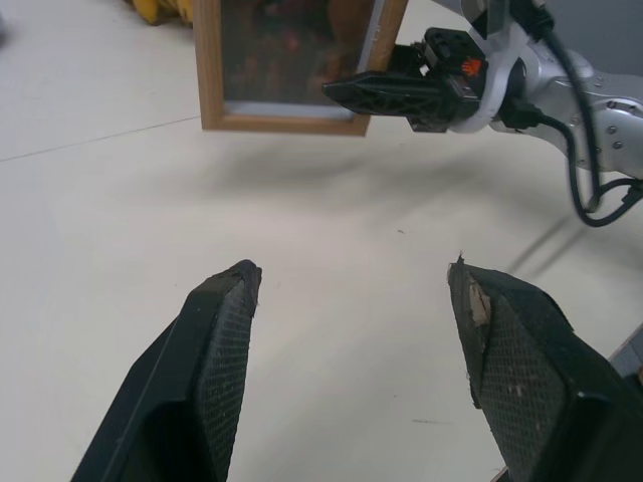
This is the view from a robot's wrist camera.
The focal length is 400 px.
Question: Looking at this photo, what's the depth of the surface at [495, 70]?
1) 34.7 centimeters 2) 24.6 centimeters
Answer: 2

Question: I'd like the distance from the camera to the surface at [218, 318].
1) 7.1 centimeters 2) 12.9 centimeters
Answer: 1

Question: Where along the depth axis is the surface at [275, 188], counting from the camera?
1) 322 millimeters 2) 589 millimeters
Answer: 1

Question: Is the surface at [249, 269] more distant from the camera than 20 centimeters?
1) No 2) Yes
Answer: 1

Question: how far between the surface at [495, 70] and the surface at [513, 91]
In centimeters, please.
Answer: 2.3 centimeters

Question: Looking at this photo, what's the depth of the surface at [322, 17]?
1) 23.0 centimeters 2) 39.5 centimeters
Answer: 1

